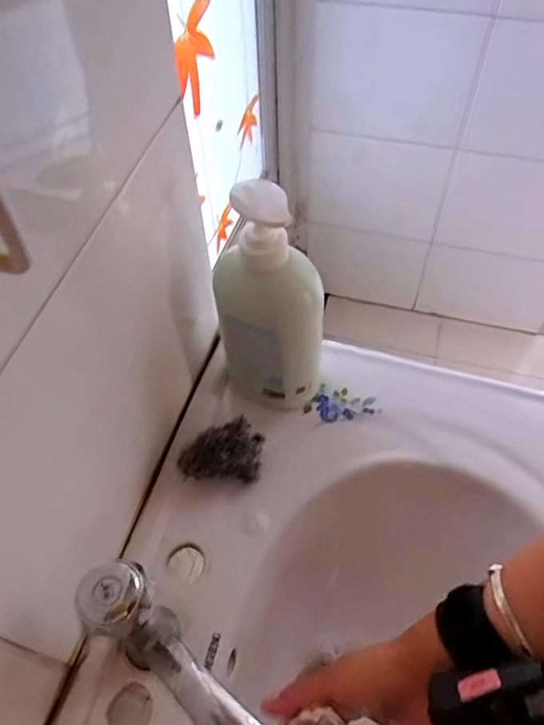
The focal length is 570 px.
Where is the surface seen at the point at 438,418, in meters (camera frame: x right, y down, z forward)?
(0.154, 0.052, 0.528)

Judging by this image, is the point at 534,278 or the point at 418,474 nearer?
the point at 418,474

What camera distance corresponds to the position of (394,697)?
14.69 inches

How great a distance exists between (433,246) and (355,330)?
325mm

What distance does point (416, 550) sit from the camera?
0.510 metres

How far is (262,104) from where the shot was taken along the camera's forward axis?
108.2 centimetres

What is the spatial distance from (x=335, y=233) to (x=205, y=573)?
1.071 metres

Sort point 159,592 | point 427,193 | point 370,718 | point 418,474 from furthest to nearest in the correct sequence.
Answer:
point 427,193
point 418,474
point 159,592
point 370,718

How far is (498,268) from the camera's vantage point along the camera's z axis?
1.342 meters

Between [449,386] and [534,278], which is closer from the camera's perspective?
[449,386]

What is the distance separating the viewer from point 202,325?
19.97 inches

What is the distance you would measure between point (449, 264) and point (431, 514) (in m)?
0.988

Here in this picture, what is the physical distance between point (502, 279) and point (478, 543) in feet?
3.311

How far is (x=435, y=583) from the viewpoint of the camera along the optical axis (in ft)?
1.665

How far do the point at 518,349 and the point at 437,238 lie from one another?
1.328ft

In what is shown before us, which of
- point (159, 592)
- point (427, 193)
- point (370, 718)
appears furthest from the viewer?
point (427, 193)

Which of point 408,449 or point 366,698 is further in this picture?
point 408,449

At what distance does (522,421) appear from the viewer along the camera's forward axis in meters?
0.521

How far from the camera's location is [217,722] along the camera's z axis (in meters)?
0.301

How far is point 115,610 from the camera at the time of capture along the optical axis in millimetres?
309

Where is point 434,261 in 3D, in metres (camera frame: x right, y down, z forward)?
(0.392, -0.245, 1.380)

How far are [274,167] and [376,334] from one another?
1.871 ft

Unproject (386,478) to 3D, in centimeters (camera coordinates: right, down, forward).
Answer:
(10.2, 10.4, 51.1)
